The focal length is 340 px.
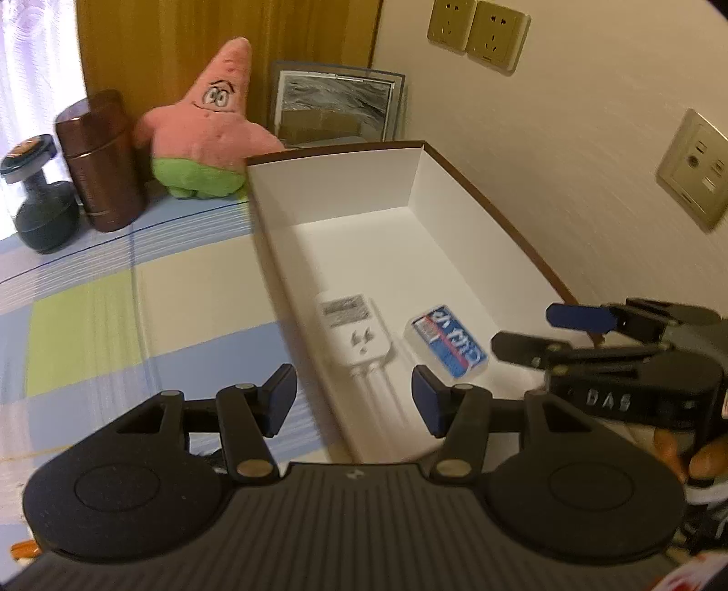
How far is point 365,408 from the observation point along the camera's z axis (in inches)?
11.93

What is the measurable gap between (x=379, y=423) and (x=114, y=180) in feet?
1.510

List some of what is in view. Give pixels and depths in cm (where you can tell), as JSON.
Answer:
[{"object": "checked cloth", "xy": [91, 291], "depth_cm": 34.3}, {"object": "brown cylinder canister", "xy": [103, 164], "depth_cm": 34.1}, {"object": "pink star plush", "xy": [209, 137], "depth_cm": 39.0}, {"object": "dark glass jar", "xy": [39, 205]}]

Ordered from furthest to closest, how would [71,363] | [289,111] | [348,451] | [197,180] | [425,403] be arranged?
[289,111], [197,180], [71,363], [348,451], [425,403]

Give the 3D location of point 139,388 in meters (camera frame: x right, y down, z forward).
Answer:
(-0.220, 0.101, 0.286)

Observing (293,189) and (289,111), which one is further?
(289,111)

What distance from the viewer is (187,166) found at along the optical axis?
402 millimetres

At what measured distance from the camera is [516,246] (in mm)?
329

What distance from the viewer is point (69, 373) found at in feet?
0.891

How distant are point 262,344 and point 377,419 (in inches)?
5.48

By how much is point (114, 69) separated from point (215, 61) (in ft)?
0.531

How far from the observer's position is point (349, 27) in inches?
18.25

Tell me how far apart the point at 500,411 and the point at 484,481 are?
0.115 ft

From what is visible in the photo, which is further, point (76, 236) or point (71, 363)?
point (76, 236)

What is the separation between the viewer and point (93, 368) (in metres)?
0.284

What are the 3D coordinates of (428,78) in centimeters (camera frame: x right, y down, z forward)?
(11.5, -33.3, 45.2)

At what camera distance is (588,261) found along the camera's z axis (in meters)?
0.333

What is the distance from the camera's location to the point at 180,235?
0.422 metres
